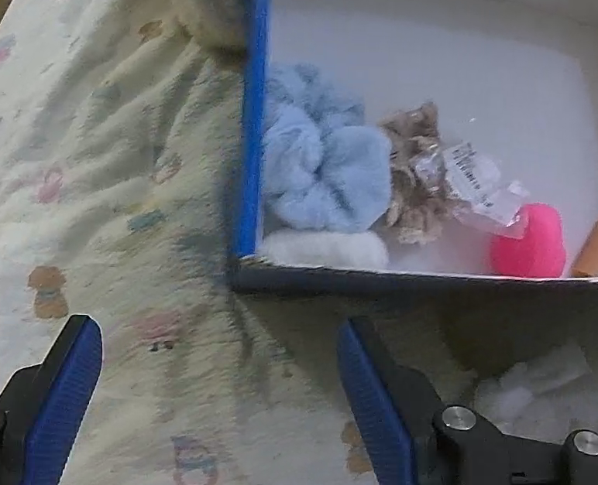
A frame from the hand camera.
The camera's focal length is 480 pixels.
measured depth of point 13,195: 241 millimeters
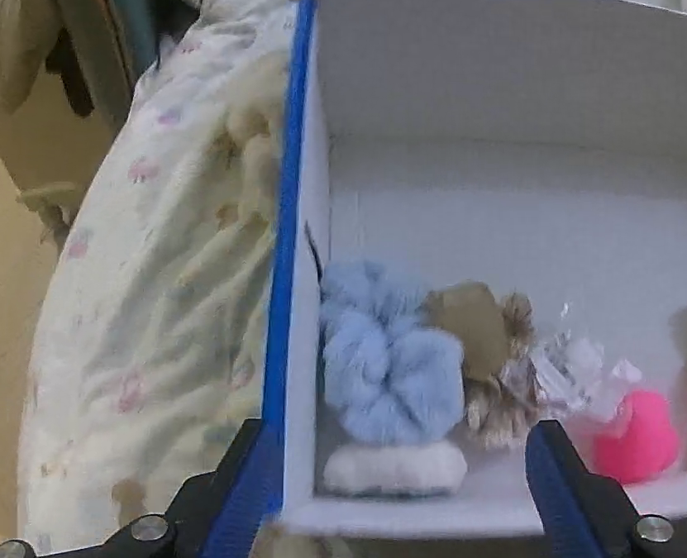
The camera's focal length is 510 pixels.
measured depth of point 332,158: 318 millimeters
